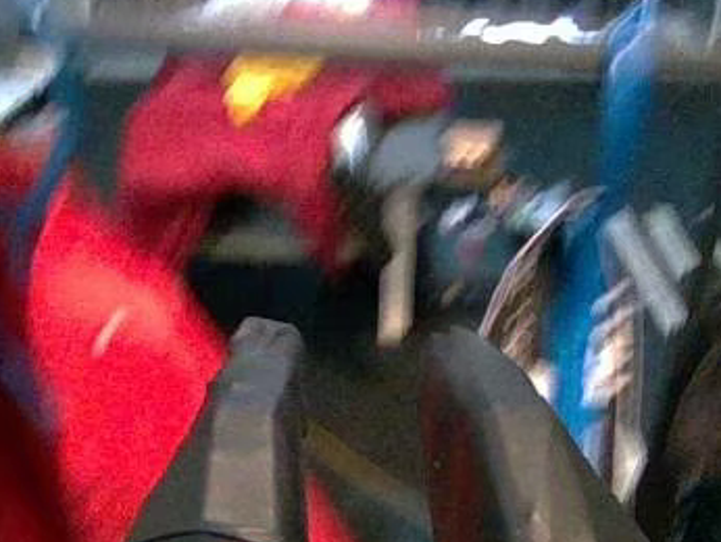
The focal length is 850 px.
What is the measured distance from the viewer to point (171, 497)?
0.072 meters

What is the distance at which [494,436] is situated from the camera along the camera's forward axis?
7.7 cm

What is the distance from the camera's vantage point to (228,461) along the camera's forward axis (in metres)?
0.074

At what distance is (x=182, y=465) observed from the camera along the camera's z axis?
0.246 feet

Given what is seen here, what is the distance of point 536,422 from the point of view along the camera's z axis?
0.079 meters
